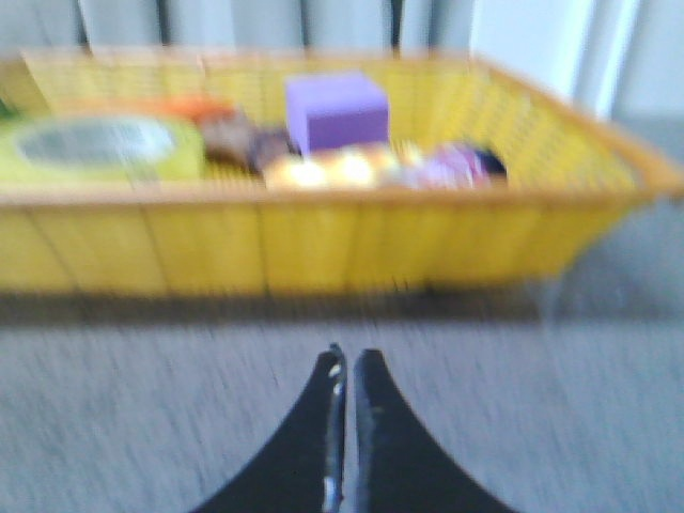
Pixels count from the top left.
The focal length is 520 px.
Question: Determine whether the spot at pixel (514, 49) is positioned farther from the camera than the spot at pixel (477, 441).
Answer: Yes.

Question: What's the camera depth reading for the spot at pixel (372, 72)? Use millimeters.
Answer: 452

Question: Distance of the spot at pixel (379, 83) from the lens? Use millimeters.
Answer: 454

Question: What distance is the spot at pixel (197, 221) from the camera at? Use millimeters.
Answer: 223

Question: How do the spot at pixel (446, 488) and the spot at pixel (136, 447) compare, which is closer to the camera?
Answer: spot at pixel (446, 488)

